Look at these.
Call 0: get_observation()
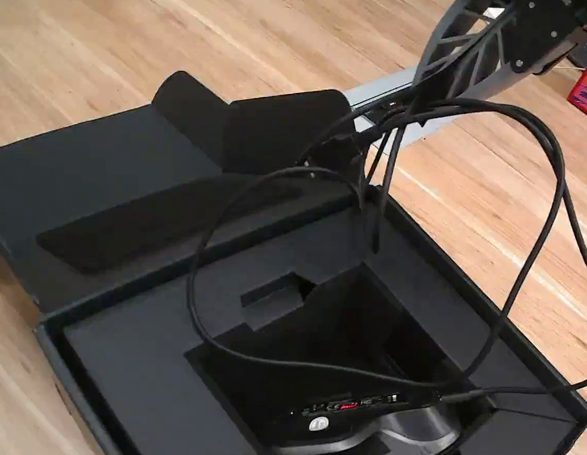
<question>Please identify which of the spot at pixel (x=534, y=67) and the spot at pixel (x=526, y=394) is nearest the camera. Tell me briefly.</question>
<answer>The spot at pixel (x=534, y=67) is closer.</answer>
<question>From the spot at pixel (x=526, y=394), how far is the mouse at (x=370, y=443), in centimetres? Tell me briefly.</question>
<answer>Close to 10.3 cm.</answer>
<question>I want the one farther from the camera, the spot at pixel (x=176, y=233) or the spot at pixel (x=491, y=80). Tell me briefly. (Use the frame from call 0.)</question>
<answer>The spot at pixel (x=176, y=233) lies farther out.</answer>
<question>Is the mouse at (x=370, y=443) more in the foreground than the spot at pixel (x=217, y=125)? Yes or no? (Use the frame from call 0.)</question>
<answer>Yes.</answer>
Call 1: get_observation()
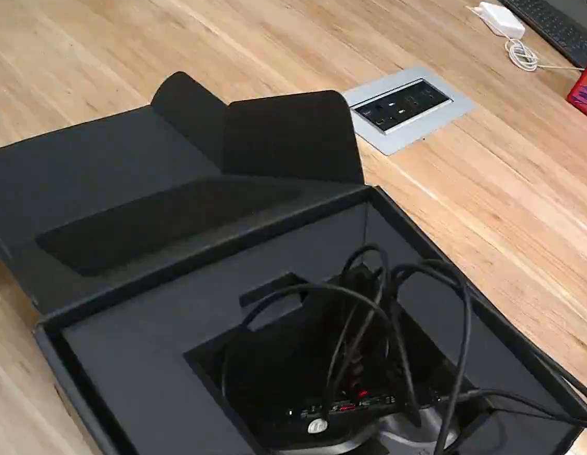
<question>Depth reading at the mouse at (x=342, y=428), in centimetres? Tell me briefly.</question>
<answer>The depth is 24.9 cm.</answer>
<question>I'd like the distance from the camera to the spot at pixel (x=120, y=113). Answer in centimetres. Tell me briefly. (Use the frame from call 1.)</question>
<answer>The depth is 59.7 cm.</answer>
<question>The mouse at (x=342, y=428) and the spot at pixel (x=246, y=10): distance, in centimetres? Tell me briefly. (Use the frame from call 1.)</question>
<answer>approx 72.6 cm</answer>
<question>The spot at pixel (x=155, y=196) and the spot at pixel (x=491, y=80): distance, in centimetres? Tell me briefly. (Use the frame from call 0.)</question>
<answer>I get 30.0 cm.</answer>
